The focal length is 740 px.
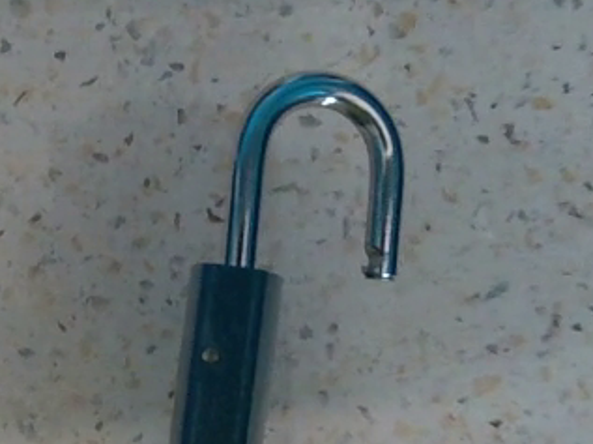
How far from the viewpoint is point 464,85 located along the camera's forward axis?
0.431 ft

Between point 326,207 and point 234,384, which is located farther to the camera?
point 326,207

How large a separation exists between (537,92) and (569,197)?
19 mm

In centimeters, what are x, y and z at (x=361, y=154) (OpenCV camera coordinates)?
(1.1, -1.1, 12.8)

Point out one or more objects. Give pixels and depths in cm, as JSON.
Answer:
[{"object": "blue padlock", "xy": [225, 375], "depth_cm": 7.8}]

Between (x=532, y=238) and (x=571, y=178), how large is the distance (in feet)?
0.041

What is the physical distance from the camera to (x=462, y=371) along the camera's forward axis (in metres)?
0.135

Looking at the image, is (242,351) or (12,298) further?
(12,298)

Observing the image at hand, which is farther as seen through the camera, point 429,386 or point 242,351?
point 429,386

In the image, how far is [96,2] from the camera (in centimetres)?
11.7

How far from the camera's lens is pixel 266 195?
0.411 ft

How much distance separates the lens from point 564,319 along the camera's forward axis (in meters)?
0.138

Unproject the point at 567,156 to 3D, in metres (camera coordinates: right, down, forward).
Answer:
(0.047, -0.011, 0.136)

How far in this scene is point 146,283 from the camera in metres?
0.122

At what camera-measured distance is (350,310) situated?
0.425 ft

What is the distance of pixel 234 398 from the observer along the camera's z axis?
78 millimetres

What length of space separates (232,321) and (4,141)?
0.060 m

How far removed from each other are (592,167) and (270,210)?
0.058 meters
